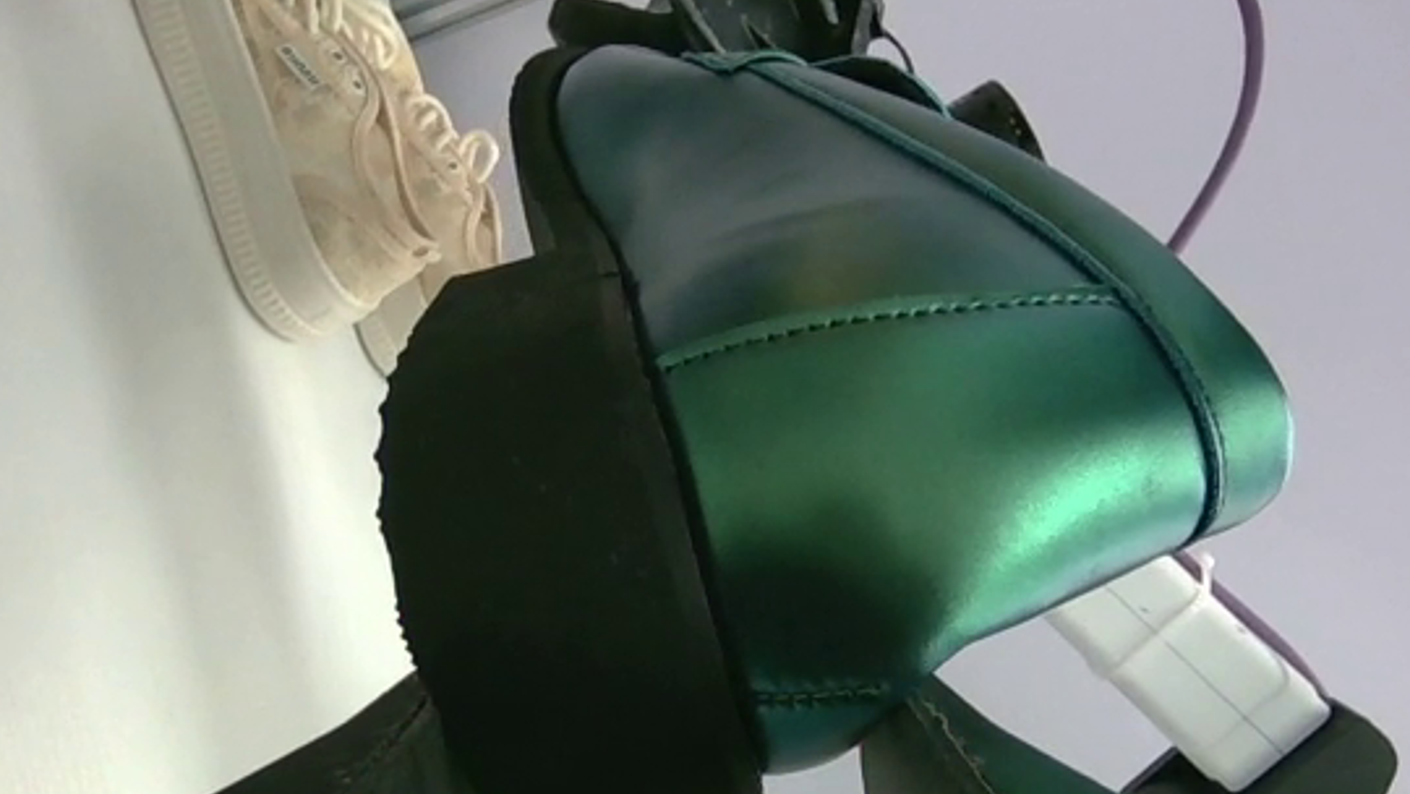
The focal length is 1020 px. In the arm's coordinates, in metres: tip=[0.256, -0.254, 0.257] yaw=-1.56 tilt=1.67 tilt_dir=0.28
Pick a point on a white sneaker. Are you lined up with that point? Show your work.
White sneaker: at (345, 189)
Going straight down, the gripper lands at: (670, 668)
Gap right in the picture ≈ -0.027 m
Gap up in the picture ≈ 0.387 m
Picture right, in the arm's axes = (cos(yaw), sin(yaw)) = (cos(-1.56), sin(-1.56)) = (0.011, -1.000)
Picture up, in the arm's axes = (-sin(yaw), cos(yaw)) = (1.000, 0.011)
Move = gap right · picture right + gap up · picture up = -0.027 · (0.011, -1.000) + 0.387 · (1.000, 0.011) = (0.387, 0.031) m
New position = tip + move = (0.256, -0.254) + (0.387, 0.031) = (0.643, -0.223) m
Distance to move = √(0.387² + 0.031²) = 0.388 m
Lined up (within 0.02 m)? 0.388 ≥ 0.02, so no
